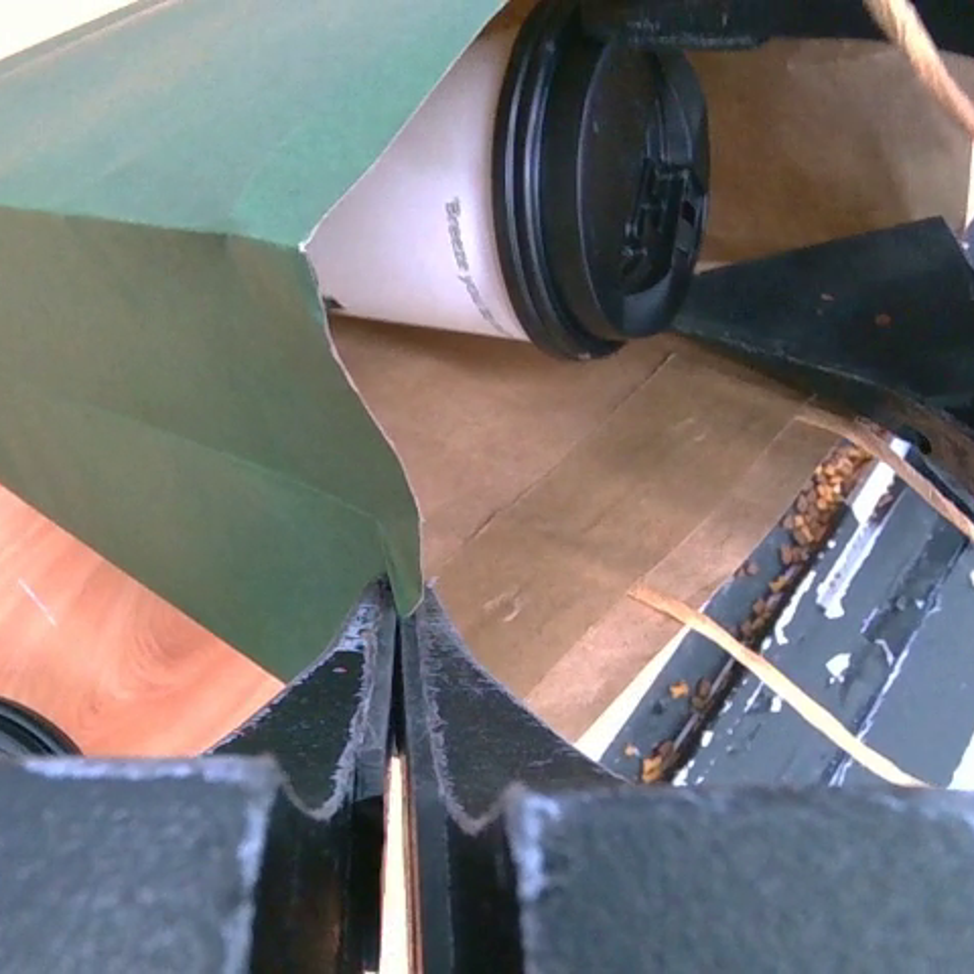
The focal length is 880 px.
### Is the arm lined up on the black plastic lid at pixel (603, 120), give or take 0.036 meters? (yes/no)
No.

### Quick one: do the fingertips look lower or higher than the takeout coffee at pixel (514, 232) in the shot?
Lower.

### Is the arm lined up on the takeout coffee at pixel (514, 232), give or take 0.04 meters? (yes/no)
Yes.

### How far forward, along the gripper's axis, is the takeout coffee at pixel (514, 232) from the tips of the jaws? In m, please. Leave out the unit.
0.087

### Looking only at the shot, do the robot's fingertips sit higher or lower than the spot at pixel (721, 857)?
Higher.

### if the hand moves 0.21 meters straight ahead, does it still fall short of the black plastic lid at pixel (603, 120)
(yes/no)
No.

